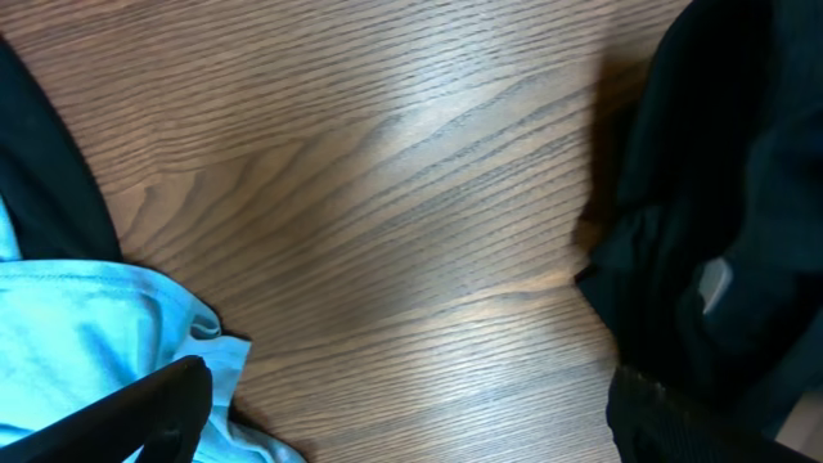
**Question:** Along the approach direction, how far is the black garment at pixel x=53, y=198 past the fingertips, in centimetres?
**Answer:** 14

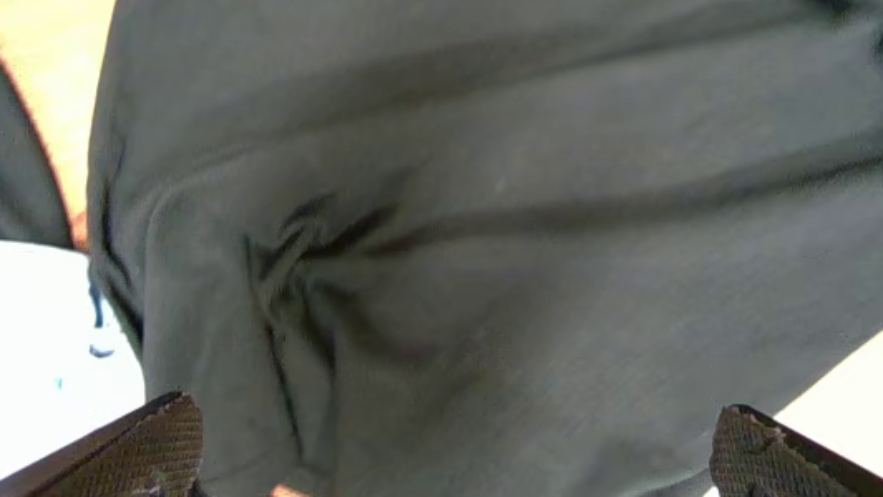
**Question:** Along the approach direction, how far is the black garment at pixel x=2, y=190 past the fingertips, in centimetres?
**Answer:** 15

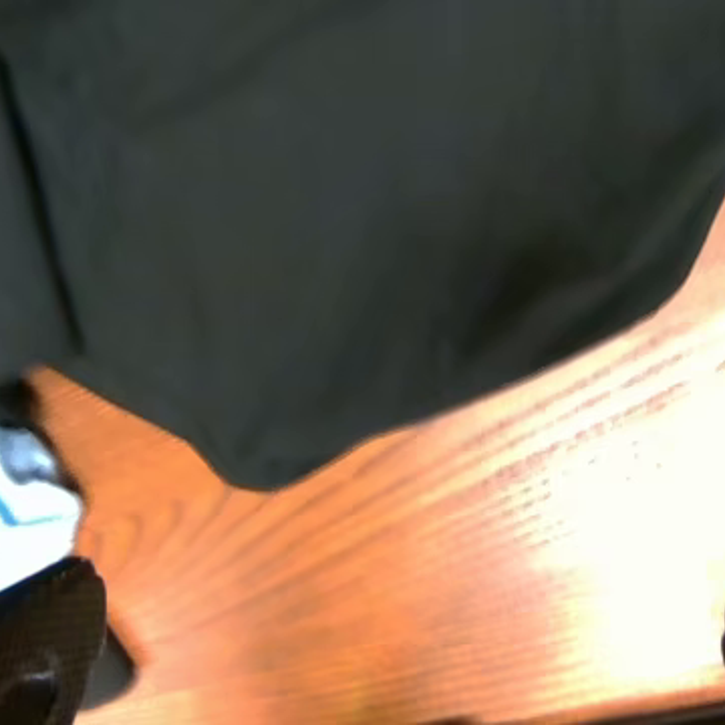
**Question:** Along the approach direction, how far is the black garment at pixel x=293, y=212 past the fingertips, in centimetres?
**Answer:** 21

